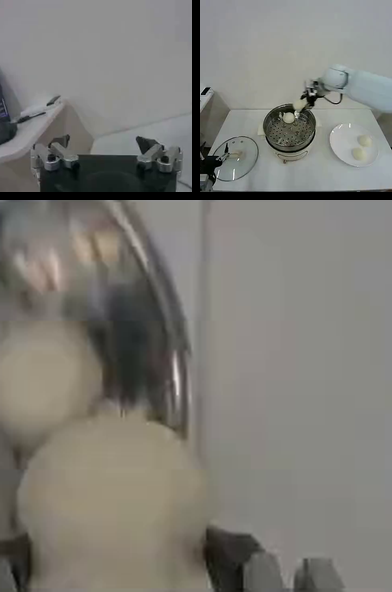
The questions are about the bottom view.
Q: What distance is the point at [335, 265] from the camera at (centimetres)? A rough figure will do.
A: ~54 cm
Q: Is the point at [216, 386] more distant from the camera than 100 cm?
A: no
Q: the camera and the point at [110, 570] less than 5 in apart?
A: no
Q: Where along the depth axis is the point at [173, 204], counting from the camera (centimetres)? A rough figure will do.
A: ~69 cm
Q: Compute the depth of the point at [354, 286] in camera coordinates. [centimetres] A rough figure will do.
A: ~52 cm
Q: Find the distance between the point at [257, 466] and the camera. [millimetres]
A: ~560 mm
